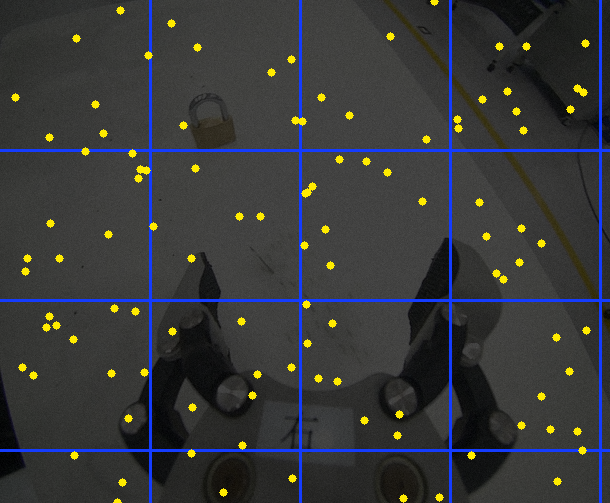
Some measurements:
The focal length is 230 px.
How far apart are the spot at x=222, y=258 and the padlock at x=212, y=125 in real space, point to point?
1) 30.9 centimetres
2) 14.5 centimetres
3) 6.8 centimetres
2
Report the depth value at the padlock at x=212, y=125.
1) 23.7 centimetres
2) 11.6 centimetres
1
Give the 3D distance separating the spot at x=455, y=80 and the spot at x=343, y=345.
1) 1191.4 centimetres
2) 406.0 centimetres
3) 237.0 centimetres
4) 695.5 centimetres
3
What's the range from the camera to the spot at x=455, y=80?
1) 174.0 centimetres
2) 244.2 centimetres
1
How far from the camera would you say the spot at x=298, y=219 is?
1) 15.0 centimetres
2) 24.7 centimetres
2
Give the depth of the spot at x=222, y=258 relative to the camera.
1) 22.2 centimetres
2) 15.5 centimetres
1
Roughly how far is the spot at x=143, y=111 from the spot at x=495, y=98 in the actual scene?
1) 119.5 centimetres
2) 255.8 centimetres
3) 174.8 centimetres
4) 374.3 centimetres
2
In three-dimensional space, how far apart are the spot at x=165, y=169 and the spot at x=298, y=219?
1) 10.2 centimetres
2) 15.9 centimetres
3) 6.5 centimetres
2
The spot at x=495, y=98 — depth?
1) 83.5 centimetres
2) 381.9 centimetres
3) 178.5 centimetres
3
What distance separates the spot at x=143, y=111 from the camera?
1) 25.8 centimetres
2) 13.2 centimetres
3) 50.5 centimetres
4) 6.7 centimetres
1
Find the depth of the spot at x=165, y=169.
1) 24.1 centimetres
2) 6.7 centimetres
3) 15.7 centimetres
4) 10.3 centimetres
1
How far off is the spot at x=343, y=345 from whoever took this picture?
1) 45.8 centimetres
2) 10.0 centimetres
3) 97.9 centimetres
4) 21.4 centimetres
4
